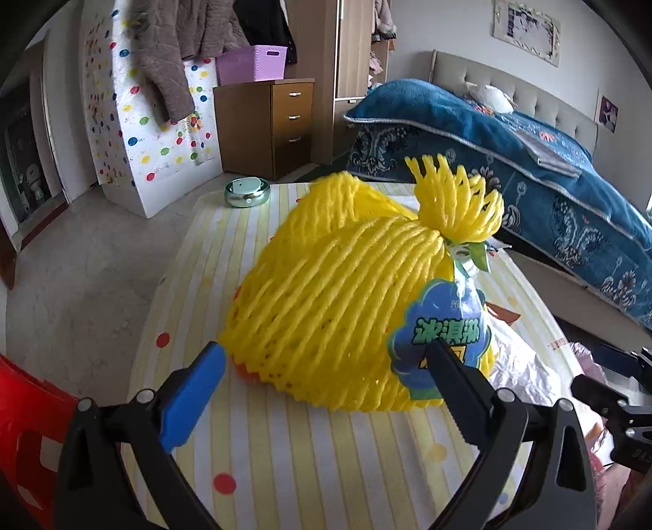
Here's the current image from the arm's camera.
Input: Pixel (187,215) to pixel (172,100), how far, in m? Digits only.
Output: 0.593
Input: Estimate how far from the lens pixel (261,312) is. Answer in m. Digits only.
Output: 0.112
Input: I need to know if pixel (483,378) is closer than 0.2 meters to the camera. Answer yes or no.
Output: Yes
